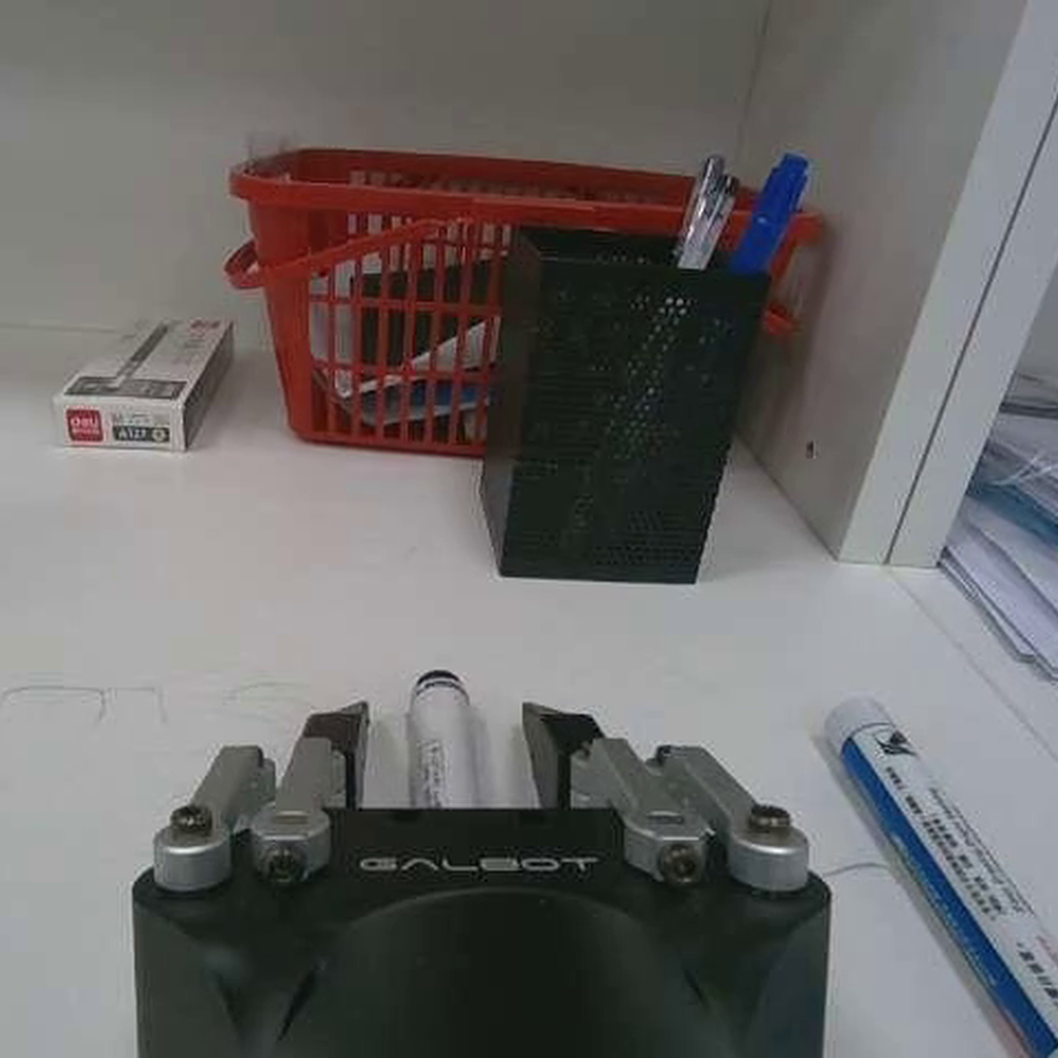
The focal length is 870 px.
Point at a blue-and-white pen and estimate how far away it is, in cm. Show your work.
Location: (957, 884)
Edge pixels: (930, 907), (995, 858)
Size in the image = sqrt((995 - 930)^2 + (907 - 858)^2) = 81 px
Real size ≈ 1.7 cm
Distance = focal length * real size / size in the image = 870 * 1.7 / 81 = 18.3 cm
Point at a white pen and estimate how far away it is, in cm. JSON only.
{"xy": [439, 710], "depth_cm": 21.8}
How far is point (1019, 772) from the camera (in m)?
0.231
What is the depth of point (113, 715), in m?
0.231
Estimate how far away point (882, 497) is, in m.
0.318
